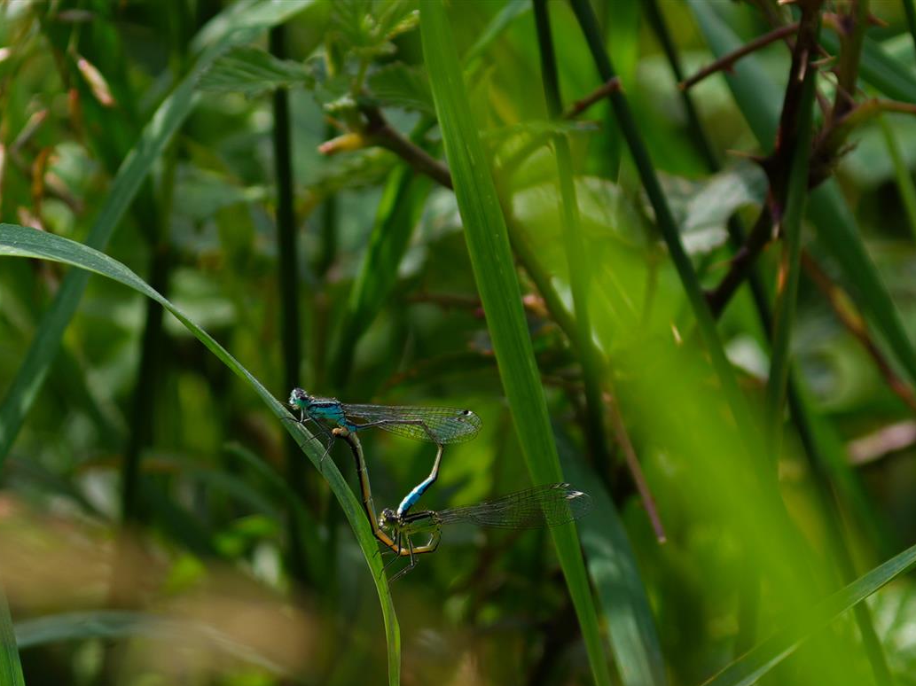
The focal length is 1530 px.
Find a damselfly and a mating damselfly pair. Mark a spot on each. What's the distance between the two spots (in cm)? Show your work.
Damselfly: pixel (480, 514), depth ≈ 21.6 cm
Mating damselfly pair: pixel (442, 432), depth ≈ 22.9 cm
Offset in the image plane ≈ 1.3 cm
Depth offset = 22.9 - 21.6 = 1.3 cm
Total distance = √(offset in the image plane² + depth offset²) = √(1.3² + 1.3²) = 1.8 cm
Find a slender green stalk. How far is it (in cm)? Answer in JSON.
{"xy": [290, 280], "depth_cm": 22.2}
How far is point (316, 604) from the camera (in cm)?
24.7
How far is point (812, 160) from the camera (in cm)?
18.5
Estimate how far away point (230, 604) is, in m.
0.246
